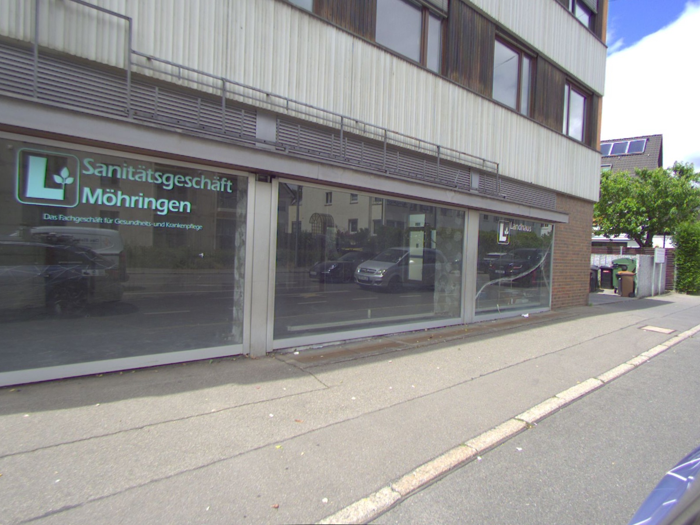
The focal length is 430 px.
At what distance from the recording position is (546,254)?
11.2 meters

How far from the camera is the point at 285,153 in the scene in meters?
5.45

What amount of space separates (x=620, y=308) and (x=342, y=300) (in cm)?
771

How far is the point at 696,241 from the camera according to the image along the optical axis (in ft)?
62.1

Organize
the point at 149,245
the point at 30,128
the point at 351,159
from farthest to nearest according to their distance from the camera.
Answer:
the point at 149,245 > the point at 351,159 > the point at 30,128

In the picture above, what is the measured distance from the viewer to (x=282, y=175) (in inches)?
228

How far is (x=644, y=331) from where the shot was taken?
8.91 meters

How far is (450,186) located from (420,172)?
23.6 inches

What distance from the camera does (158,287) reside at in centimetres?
985

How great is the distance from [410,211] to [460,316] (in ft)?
33.5

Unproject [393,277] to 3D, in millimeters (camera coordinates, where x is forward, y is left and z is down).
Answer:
(18964, -1875, 622)

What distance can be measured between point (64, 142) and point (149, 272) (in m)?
5.91

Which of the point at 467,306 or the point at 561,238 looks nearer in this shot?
the point at 467,306

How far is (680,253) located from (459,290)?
53.0ft

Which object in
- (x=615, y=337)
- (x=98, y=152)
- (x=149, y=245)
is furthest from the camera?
(x=149, y=245)

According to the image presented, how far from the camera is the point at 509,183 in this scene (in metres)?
9.82

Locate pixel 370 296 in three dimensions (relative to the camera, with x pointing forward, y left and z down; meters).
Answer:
(11.82, -0.55, 0.89)

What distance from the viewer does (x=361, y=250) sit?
20465 mm

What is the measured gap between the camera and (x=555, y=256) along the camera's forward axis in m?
11.4

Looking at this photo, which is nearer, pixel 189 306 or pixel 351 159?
pixel 351 159

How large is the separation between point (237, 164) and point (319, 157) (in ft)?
3.69

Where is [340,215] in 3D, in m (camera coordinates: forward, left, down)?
(20.62, 0.46, -2.15)

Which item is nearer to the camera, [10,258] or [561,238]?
[10,258]
